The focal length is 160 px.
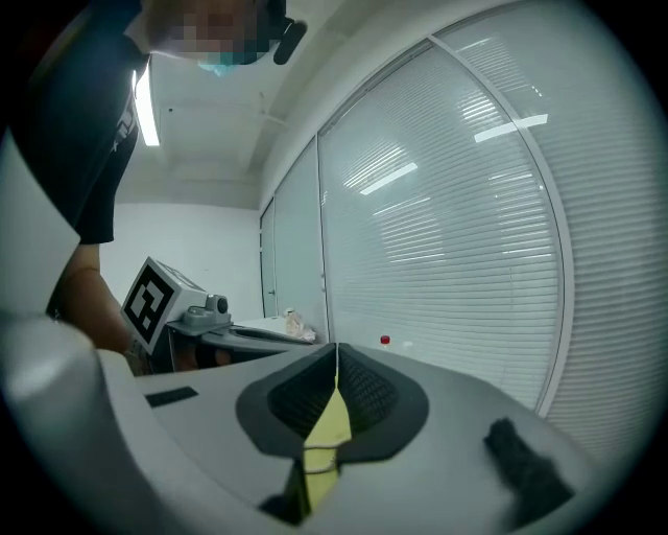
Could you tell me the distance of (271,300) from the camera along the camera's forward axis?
2118mm

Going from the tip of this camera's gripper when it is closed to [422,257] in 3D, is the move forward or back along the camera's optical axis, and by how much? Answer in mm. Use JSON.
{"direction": "forward", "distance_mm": 465}

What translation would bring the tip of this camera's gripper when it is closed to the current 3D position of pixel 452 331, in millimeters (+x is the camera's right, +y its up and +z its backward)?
(429, -184, -363)

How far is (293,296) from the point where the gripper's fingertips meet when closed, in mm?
1446

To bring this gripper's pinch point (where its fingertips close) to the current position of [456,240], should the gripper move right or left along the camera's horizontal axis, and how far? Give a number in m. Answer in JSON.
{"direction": "right", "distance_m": 0.426}

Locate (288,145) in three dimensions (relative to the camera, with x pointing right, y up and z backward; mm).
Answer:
(-608, 1558, -1702)

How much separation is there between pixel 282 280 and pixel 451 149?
1773 millimetres

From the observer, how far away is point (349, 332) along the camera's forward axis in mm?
901

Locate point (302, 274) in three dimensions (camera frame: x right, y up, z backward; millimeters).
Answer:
(-286, -69, -1326)

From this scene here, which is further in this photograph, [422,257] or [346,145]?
[346,145]

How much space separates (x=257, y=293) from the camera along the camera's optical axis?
2655mm

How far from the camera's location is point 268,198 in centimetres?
225.4

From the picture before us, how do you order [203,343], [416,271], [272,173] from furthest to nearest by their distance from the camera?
[272,173] → [416,271] → [203,343]

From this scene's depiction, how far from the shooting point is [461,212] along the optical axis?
0.44 m

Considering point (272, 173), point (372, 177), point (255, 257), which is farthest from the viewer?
point (255, 257)

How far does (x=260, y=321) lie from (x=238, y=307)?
4.131ft

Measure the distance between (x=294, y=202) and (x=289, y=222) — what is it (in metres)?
0.21

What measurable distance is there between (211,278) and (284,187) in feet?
6.31

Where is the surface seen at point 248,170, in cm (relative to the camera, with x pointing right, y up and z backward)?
(-184.9, 203.5, -281.1)

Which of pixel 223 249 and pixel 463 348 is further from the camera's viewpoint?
pixel 223 249

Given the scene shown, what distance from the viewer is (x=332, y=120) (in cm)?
102.8

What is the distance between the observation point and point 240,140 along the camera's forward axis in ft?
6.76

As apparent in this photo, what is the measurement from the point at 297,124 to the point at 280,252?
1.61 m

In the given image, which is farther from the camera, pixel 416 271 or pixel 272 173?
pixel 272 173

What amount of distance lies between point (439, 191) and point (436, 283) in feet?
1.14

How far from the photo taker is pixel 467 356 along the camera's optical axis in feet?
1.36

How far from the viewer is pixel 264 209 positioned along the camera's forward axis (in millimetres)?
2477
